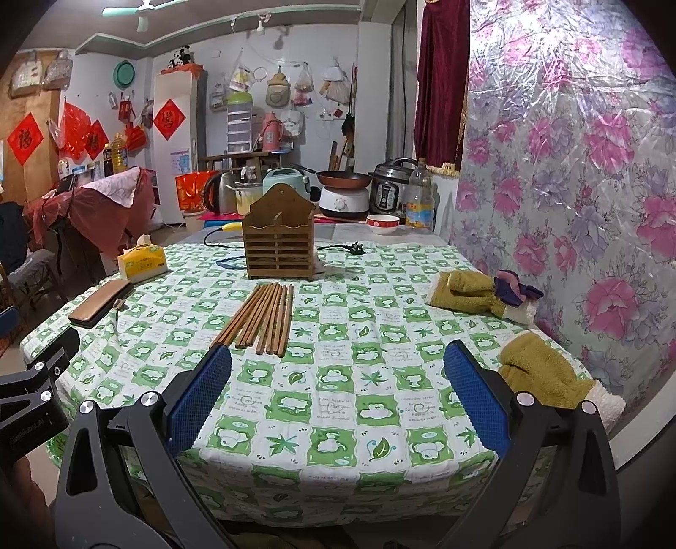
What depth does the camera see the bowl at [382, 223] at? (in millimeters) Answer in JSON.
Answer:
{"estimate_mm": 914}
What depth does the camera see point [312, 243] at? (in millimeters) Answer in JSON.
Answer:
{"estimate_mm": 526}
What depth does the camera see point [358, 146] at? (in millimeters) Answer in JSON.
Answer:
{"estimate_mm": 2309}
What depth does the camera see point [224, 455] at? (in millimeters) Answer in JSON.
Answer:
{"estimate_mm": 177}
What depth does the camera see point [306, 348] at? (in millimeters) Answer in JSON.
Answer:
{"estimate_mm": 345}
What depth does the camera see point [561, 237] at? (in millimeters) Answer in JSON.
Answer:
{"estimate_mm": 384}
